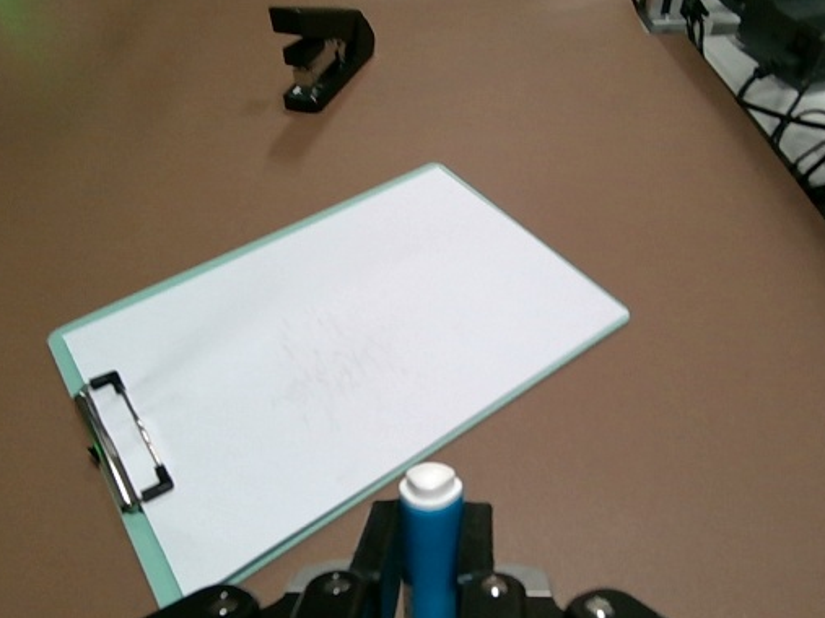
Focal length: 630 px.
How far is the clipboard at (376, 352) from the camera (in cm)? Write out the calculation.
True size ≈ 30.9 cm
Opposite edges: (104, 474), (571, 266)
Apparent size = √((571 − 104)² + (474 − 266)²) = 511 px
Depth = focal length × true size ÷ apparent size = 630 × 30.9 ÷ 511 = 38.1 cm
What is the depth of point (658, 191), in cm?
50.6
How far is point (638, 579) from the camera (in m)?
0.299
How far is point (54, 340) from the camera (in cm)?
39.8
